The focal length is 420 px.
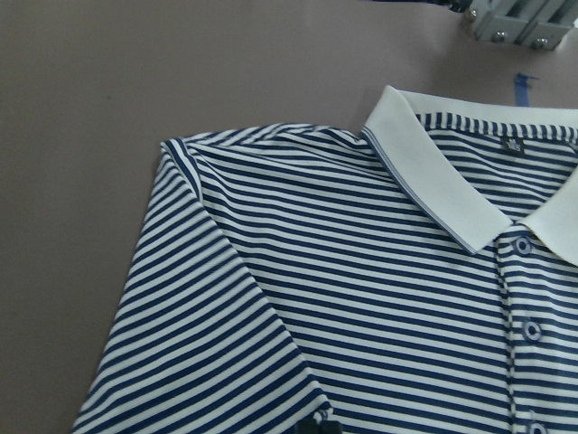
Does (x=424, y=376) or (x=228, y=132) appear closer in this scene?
(x=424, y=376)

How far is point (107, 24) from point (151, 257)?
0.558 ft

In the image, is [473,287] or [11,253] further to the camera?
[473,287]

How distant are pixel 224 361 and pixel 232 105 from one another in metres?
0.157

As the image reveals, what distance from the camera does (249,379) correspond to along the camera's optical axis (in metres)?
0.190

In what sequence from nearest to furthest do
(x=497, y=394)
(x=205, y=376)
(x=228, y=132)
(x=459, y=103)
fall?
(x=205, y=376), (x=497, y=394), (x=228, y=132), (x=459, y=103)

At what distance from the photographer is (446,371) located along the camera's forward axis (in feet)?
0.703

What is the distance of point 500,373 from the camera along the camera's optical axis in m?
0.217

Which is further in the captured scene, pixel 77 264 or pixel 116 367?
pixel 77 264

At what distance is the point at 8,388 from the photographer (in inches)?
7.46

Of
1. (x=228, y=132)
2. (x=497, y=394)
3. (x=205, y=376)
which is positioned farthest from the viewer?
(x=228, y=132)

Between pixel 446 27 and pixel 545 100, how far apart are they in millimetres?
90

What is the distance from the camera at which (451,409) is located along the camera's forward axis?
0.679ft

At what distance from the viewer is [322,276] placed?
22.8 cm

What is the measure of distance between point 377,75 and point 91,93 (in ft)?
0.616

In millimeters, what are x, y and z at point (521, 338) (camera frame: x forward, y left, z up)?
(221, -122, -63)

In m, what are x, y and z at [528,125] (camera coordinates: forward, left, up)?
(0.280, -0.160, 0.063)

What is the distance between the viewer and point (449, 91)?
0.297 meters

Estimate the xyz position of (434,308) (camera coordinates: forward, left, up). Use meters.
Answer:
(0.227, -0.078, -0.048)

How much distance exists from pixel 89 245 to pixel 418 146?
0.649 ft

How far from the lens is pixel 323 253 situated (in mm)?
233

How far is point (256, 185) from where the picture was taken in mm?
244

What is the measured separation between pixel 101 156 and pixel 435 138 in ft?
0.674
